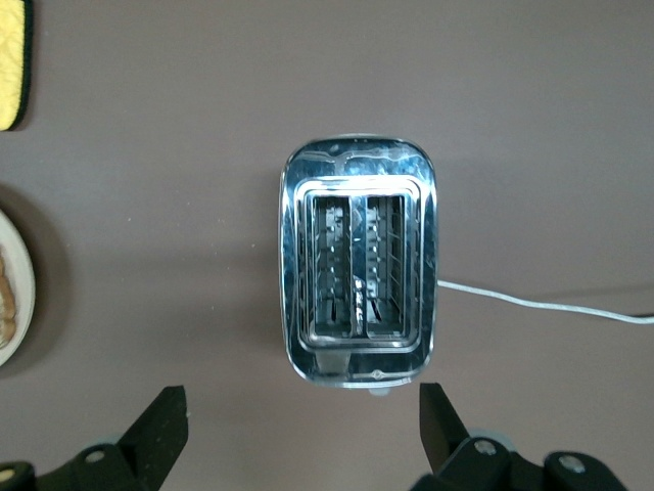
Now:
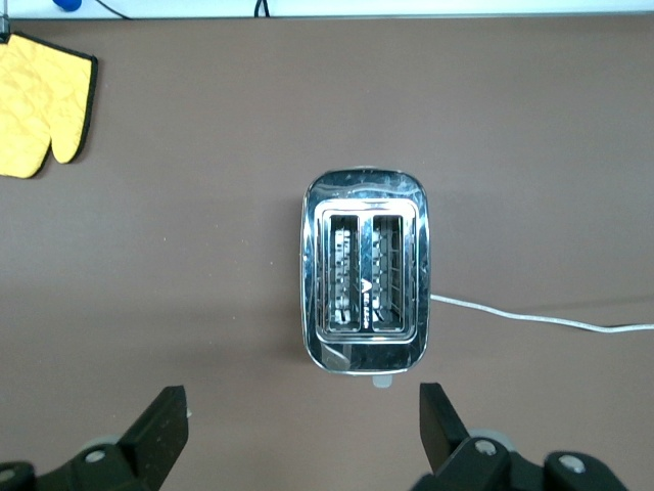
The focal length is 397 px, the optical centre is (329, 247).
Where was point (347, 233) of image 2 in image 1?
[339, 212]
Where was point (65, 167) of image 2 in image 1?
[6, 135]
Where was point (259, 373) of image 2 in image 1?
[242, 369]
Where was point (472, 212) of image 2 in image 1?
[487, 184]
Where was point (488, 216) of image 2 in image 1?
[507, 188]
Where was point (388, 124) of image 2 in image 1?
[389, 77]
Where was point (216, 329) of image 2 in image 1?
[192, 321]
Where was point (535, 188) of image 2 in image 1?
[564, 155]
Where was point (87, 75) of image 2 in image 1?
[20, 19]
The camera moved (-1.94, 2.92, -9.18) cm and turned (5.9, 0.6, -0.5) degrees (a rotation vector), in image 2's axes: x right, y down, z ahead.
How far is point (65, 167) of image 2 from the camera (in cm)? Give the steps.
Match in image 1: (6, 135)
Lens distortion: small
Corrected for the turn = (6, 135) rotated by (-5.9, -0.6, 0.5) degrees = (8, 175)
Shift in x = 8 − 65 = -57 px
Pixels from centre = 8 − 329 = -321 px
Depth = (focal length × move right − pixels from centre × move ahead) / shift = (397 × (-1.94) − (-321) × (-9.18)) / (-57) = (-770.18 − 2946.78) / (-57) = -3716.96 / (-57) = 65.2 cm
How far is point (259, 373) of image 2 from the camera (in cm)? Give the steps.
Match in image 1: (242, 369)
Lens distortion: small
Corrected for the turn = (242, 369) rotated by (-5.9, -0.6, 0.5) degrees = (233, 415)
Shift in y = 415 − 373 = 42 px
Pixels from centre = 415 − 247 = 168 px
Depth = (focal length × move down − pixels from centre × move ahead) / shift = (397 × 2.92 − 168 × (-9.18)) / 42 = (1159.24 − (-1542.24)) / 42 = 2701.48 / 42 = 64.3 cm
